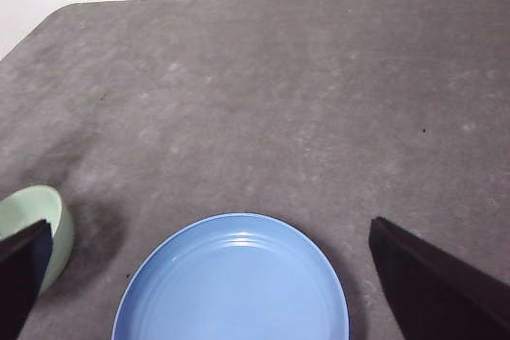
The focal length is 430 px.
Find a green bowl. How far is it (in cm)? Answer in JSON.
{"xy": [33, 204], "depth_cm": 50.4}
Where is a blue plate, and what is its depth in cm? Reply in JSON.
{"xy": [237, 287], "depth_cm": 39.3}
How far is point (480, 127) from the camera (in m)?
0.44
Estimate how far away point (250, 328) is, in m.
0.37
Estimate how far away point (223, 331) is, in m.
0.37
